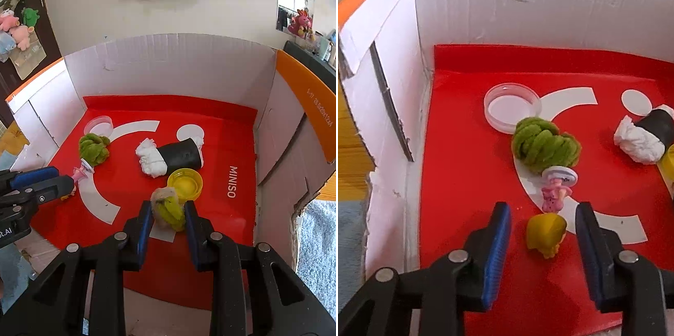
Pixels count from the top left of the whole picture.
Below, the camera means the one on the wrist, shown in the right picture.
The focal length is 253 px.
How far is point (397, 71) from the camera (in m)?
0.12
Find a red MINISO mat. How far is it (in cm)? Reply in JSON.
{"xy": [468, 189], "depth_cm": 14.6}
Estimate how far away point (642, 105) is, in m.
0.22
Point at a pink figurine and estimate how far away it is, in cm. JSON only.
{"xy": [558, 189], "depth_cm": 13.7}
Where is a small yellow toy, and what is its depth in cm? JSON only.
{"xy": [546, 234], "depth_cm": 12.1}
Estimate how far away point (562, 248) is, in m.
0.13
